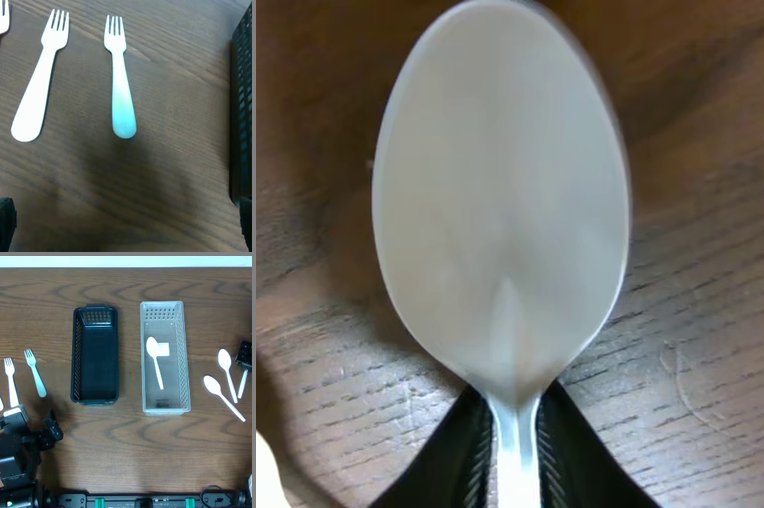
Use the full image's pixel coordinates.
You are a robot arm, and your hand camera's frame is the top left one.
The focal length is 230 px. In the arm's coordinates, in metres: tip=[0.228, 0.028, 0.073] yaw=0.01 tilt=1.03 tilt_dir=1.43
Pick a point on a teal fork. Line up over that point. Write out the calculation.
Teal fork: at (119, 77)
Where the gripper would land: (100, 232)
Error right in the image ≈ 0.007 m
Error up in the image ≈ 0.152 m
Image right, in the arm's axes = (cos(yaw), sin(yaw)) = (cos(0.01), sin(0.01)) = (1.000, 0.010)
Image up, in the arm's axes = (-sin(yaw), cos(yaw)) = (-0.010, 1.000)
Move = error right × image right + error up × image up = 0.007 × (1.000, 0.010) + 0.152 × (-0.010, 1.000) = (0.005, 0.152) m
Goal = tip + move = (0.228, 0.028) + (0.005, 0.152) = (0.233, 0.180) m
Distance to move = √(0.005² + 0.152²) = 0.152 m
Lined up before the move (within 0.02 m)? 0.152 ≥ 0.02, so no
